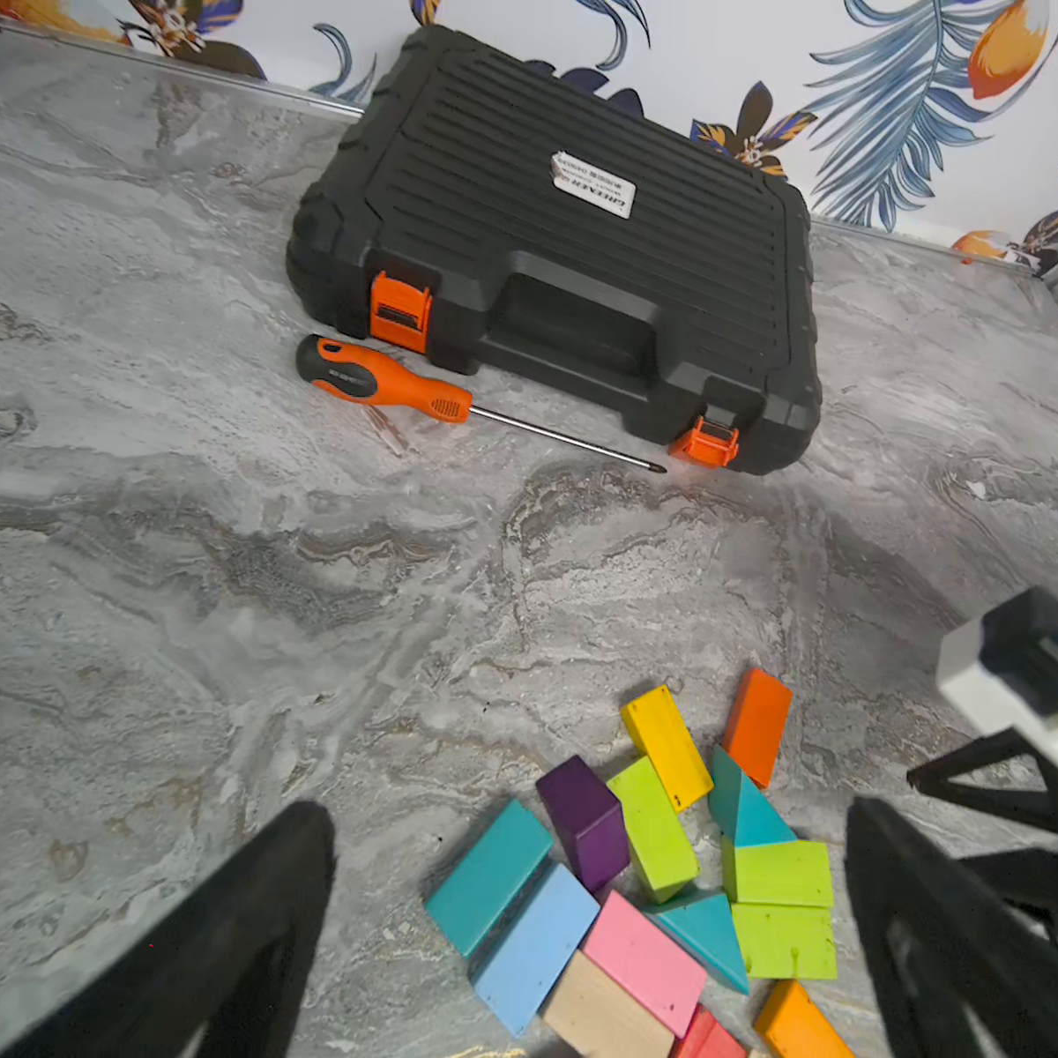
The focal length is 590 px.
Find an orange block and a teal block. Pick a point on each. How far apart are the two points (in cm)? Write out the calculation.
Orange block: at (755, 729), depth ~ 36.1 cm
Teal block: at (466, 905), depth ~ 27.9 cm
Gap across the image ~ 16.5 cm
Depth gap = 36.1 - 27.9 = 8.2 cm
Straight-line distance = sqrt(gap across the image**2 + depth gap**2) = sqrt(16.5**2 + 8.2**2) = 18.4 cm
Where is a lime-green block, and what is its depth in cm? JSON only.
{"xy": [660, 850], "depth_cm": 31.7}
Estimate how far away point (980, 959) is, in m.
0.066
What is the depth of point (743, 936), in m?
0.310
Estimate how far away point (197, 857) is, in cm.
26.8
